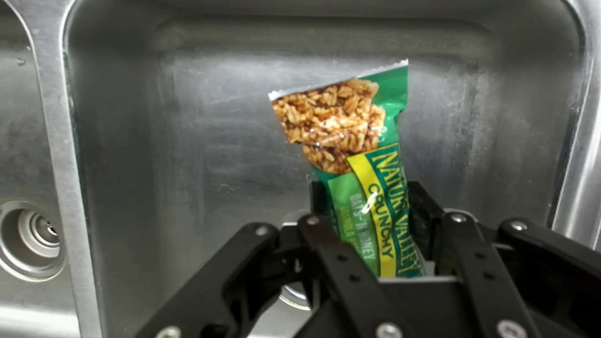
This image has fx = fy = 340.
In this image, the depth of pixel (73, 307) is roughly 0.48 m.
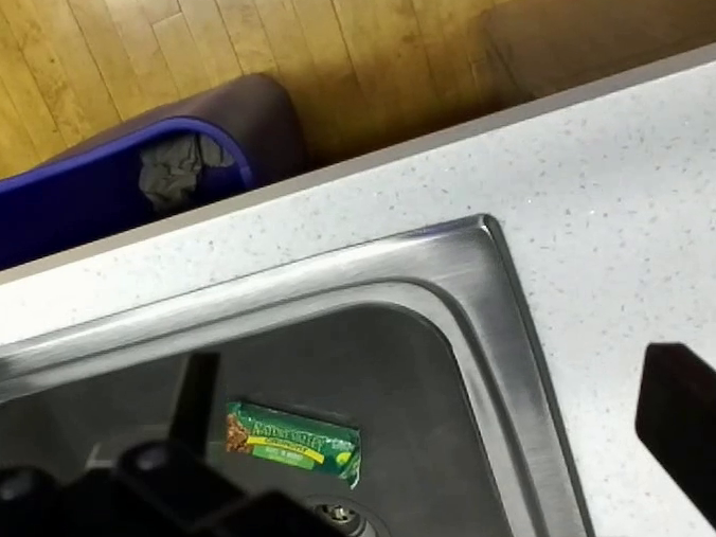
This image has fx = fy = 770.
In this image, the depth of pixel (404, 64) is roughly 1.25 m.
